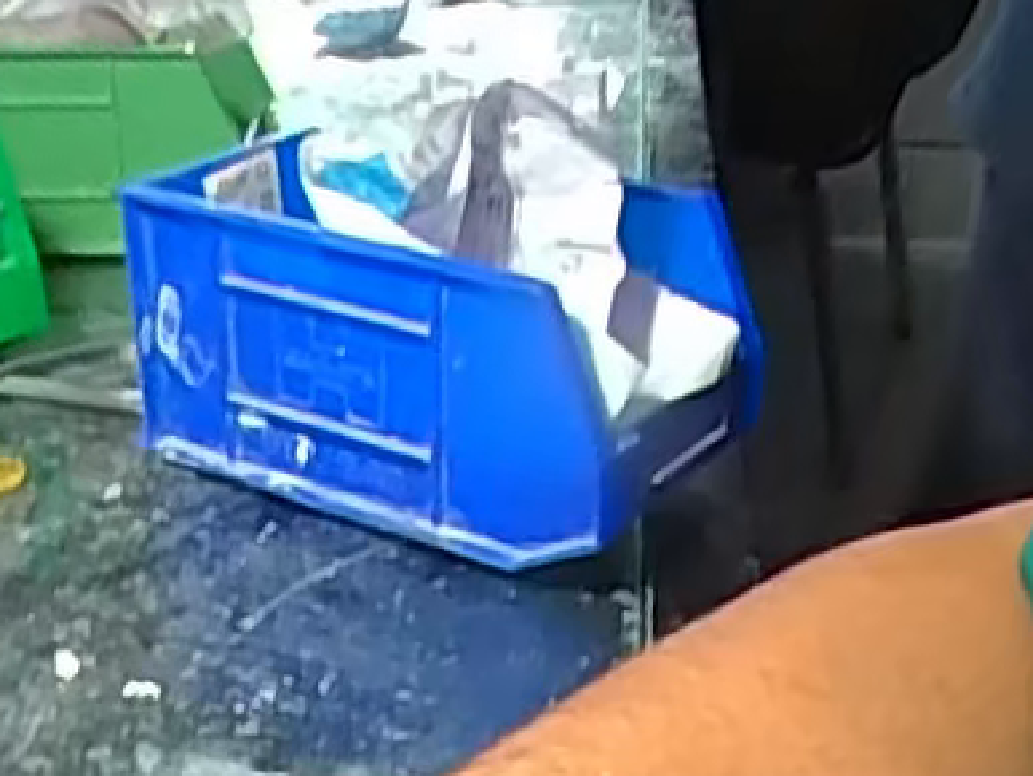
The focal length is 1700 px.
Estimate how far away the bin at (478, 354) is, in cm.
51.7
